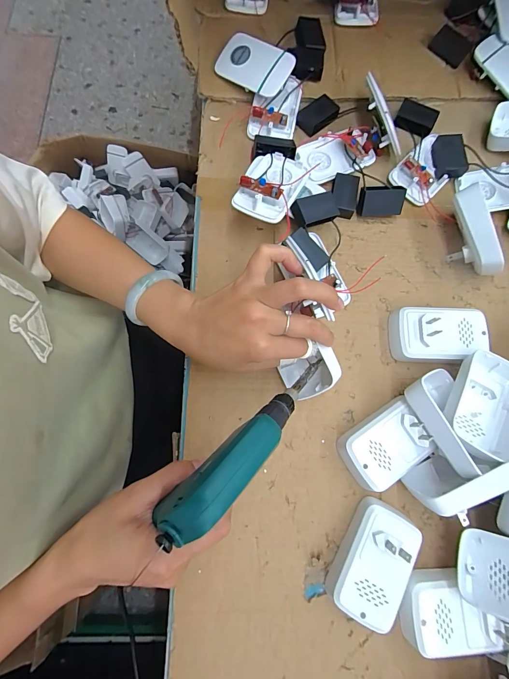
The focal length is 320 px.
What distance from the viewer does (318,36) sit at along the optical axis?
0.423 m

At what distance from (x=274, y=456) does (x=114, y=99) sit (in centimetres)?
163.5

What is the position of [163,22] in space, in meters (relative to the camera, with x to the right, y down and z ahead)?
(-0.409, -1.431, 1.463)

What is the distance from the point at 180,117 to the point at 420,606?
1633 millimetres

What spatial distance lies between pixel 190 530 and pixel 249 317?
0.146 metres

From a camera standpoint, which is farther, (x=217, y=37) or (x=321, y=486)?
(x=217, y=37)

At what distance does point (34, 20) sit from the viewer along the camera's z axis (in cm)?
141.5

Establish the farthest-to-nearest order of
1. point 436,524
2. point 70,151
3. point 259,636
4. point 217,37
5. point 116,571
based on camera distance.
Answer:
point 70,151 → point 217,37 → point 436,524 → point 259,636 → point 116,571

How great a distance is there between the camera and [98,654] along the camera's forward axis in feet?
2.495

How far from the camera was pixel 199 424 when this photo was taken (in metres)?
0.323

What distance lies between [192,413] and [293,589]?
0.606 feet

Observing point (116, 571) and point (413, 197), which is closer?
point (116, 571)

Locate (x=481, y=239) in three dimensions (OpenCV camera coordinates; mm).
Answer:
(236, -104, 337)

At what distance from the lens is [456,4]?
1.517 ft

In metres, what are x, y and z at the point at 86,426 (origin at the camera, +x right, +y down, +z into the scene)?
(-0.158, 0.081, 0.303)

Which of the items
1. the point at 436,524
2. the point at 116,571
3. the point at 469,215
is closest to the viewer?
the point at 116,571

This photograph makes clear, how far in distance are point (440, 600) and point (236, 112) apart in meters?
0.562

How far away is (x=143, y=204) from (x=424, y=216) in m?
0.587

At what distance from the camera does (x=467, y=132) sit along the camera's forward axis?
43.4 centimetres

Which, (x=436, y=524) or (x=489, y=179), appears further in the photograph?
(x=489, y=179)

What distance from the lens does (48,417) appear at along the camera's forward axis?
24.2 cm

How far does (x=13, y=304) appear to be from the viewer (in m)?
0.214

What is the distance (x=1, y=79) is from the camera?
4.293 ft
